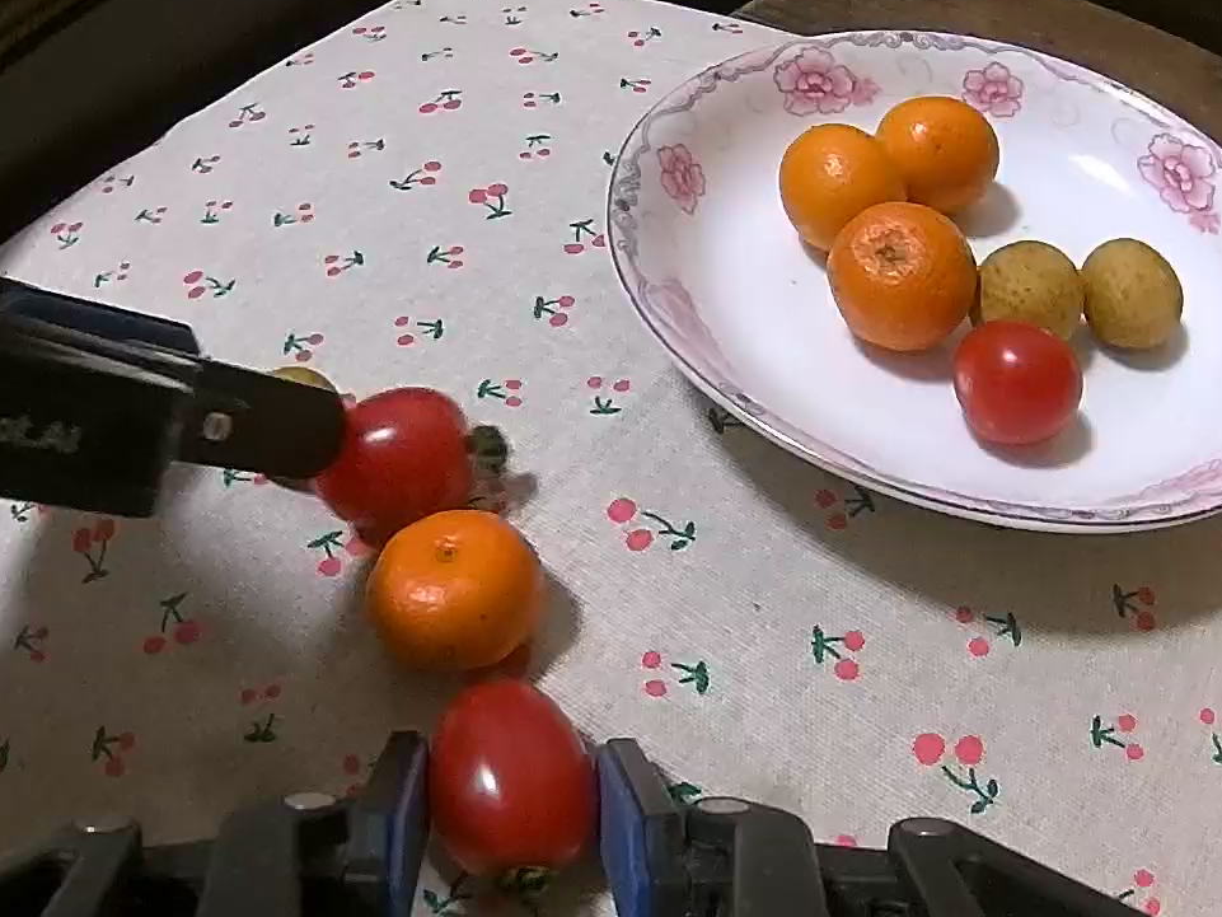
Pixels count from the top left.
- Let's figure out how wide the tangerine is.
- Around 3.4 centimeters.
- Tell me how far into the scene the flowered white plate sits, measured from the camera.
- Around 14.5 centimeters.
- Let me know the depth of the red tomato.
- Around 13.6 centimeters.
